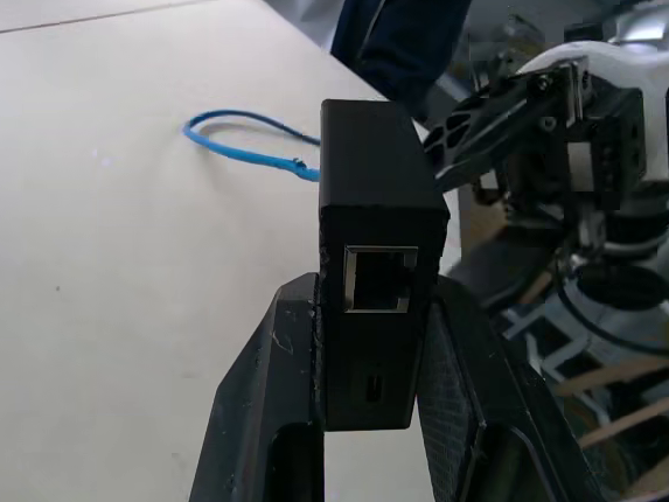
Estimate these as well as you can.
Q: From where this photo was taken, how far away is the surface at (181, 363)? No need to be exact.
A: It's 8 in away.
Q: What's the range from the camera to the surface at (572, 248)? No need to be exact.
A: Its depth is about 7 in.
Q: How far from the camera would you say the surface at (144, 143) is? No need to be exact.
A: Close to 11 in.
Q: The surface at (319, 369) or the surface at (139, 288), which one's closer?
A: Going with the surface at (319, 369).
